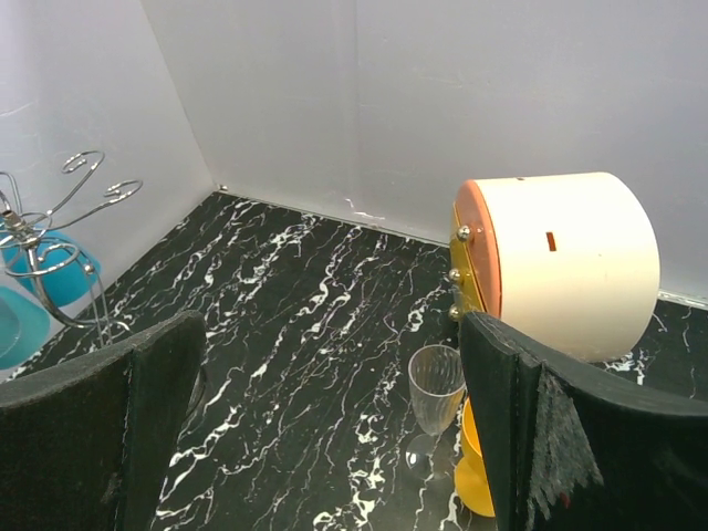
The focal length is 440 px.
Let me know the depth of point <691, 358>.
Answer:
0.598 meters
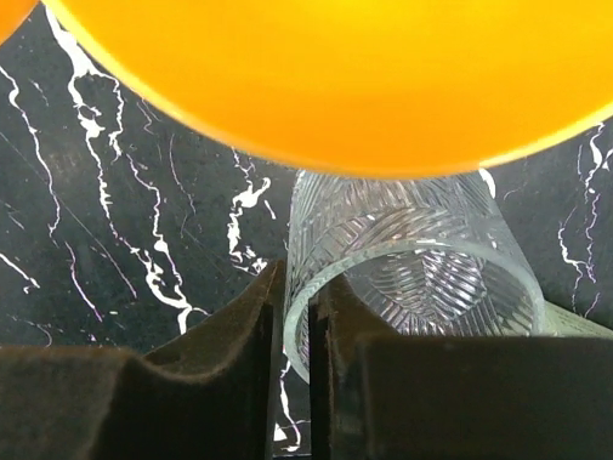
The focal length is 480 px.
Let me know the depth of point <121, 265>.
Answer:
0.265 meters
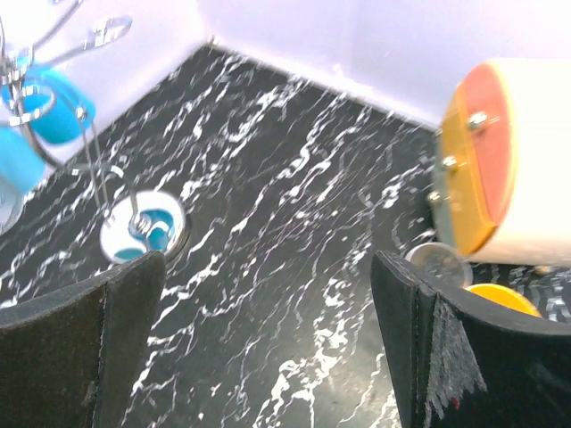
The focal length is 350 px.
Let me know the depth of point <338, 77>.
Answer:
0.725 meters
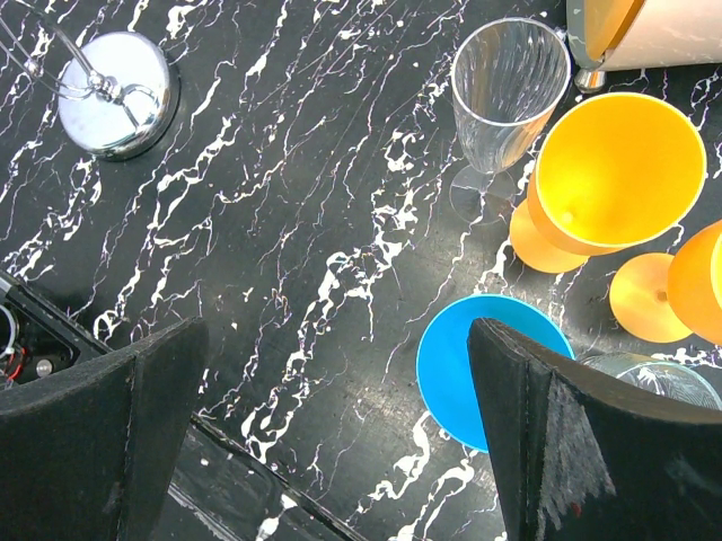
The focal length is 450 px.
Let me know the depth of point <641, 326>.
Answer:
0.363 meters
